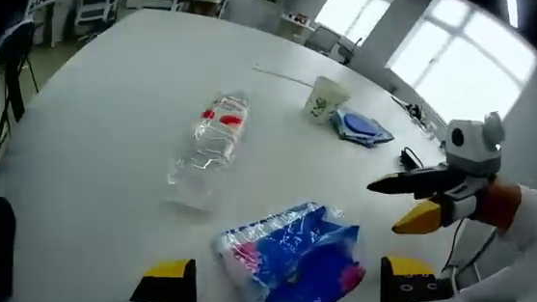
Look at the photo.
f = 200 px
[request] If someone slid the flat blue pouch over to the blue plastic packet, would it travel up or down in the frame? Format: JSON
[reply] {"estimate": "down"}
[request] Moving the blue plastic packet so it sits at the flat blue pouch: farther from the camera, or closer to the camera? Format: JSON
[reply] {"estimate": "farther"}
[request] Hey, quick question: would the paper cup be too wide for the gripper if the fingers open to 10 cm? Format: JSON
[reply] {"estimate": false}
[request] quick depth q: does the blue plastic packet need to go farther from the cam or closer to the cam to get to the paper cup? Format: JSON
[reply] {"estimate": "farther"}
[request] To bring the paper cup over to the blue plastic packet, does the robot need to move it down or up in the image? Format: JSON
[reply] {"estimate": "down"}
